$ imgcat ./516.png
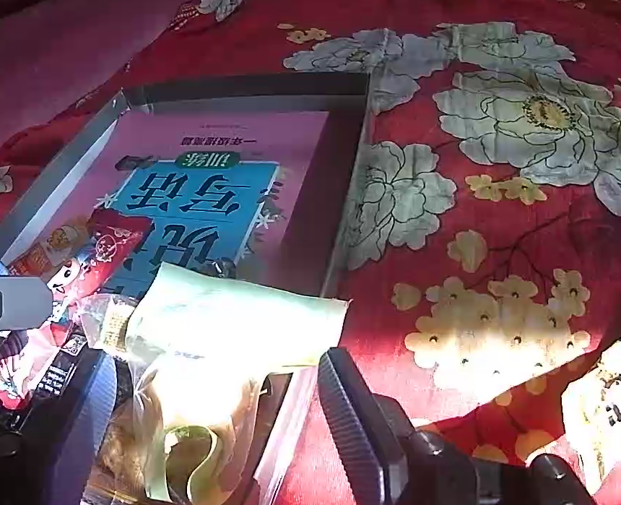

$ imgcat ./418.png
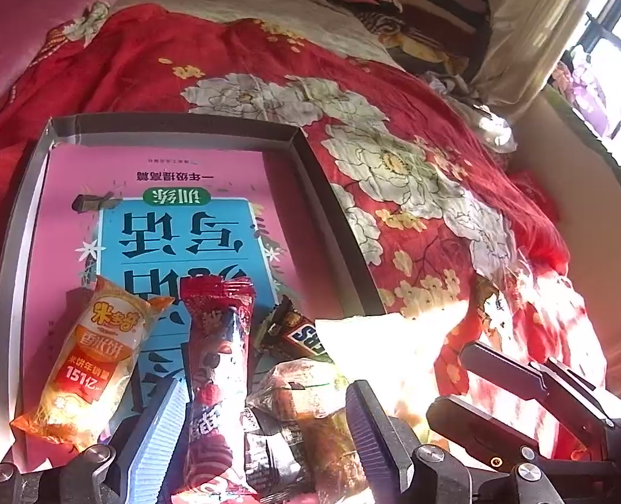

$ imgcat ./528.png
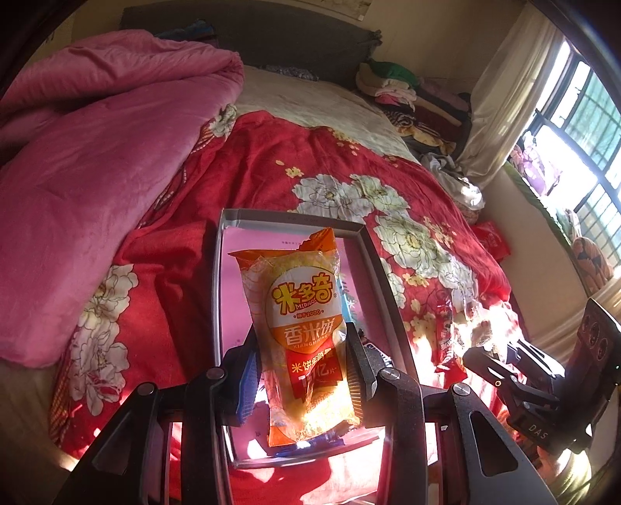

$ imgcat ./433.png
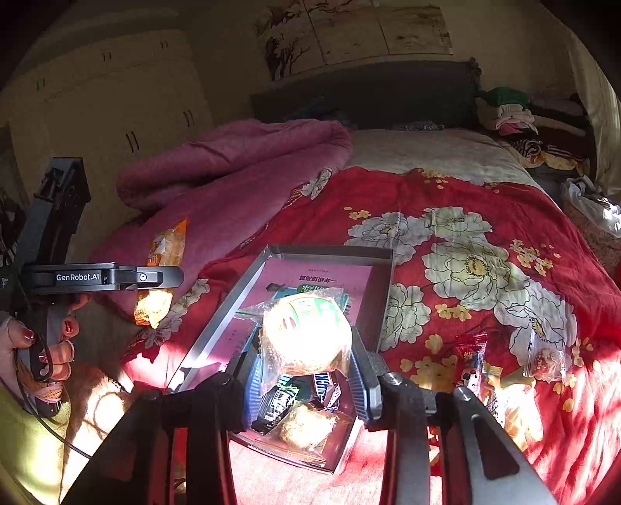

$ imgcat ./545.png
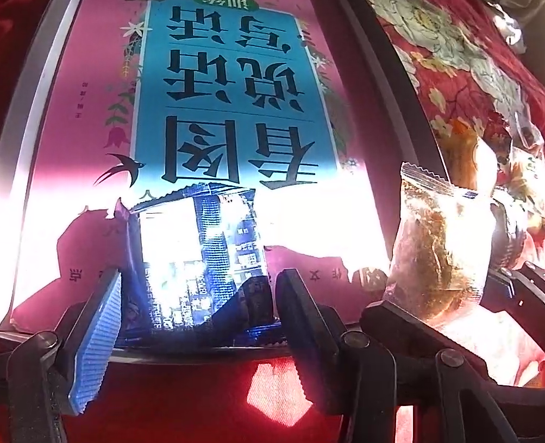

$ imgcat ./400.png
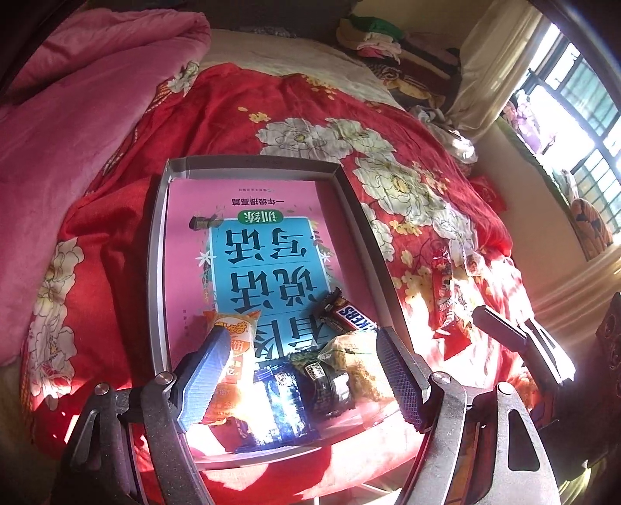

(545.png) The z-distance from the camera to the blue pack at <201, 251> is 120 mm.
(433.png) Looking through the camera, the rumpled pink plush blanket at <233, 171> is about 750 mm away.
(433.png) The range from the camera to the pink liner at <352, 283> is 345 mm.
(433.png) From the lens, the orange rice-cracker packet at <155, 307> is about 173 mm away.
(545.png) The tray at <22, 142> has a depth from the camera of 116 mm.
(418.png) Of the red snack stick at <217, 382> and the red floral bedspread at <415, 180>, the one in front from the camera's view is the red snack stick.
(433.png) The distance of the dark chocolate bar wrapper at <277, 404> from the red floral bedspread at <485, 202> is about 579 mm.
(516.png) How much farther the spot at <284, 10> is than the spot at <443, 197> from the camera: 264 mm.
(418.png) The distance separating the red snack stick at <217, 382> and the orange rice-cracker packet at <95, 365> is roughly 62 mm.
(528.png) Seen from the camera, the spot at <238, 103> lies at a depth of 655 mm.
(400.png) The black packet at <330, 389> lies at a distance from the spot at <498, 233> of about 486 mm.
